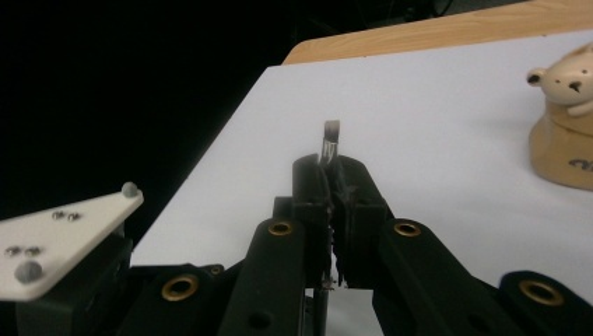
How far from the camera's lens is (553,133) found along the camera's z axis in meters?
0.190

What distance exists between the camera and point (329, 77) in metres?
0.437

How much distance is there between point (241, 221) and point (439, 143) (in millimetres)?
225

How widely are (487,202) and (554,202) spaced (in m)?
0.040

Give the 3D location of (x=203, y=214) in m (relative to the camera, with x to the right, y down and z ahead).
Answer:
(-0.118, 0.059, 0.390)

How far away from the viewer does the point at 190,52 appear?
3.284 ft

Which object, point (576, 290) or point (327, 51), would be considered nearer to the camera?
point (576, 290)

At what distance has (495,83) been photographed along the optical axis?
0.293 meters

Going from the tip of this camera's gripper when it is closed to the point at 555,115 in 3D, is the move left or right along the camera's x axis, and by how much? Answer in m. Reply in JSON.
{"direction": "right", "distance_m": 0.146}

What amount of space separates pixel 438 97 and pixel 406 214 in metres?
0.140

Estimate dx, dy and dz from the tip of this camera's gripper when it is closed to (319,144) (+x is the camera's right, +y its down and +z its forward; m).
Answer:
(0.020, -0.037, 0.251)

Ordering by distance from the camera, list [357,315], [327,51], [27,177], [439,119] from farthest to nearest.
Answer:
[27,177] → [327,51] → [439,119] → [357,315]

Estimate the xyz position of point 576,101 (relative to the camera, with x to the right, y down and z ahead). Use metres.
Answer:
(0.148, -0.035, 0.158)

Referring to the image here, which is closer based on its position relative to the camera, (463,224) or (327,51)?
(463,224)

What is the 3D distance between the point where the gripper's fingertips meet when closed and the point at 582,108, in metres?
0.158

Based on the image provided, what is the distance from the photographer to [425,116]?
31.1 cm

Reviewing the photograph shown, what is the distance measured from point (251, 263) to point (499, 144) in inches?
10.57

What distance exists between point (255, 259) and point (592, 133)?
0.207 m

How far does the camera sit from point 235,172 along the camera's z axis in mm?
410

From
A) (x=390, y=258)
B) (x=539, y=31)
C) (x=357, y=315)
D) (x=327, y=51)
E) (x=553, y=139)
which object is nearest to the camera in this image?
(x=390, y=258)

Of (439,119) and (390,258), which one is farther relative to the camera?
(439,119)

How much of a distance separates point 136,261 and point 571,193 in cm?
46.0

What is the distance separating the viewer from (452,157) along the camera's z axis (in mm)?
270

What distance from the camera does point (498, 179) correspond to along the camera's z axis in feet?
0.784

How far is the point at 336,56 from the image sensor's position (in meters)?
0.497

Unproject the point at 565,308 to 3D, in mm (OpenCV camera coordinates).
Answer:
(48, 25, 53)

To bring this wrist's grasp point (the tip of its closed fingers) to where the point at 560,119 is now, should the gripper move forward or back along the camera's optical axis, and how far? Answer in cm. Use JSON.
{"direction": "forward", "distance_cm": 6.6}
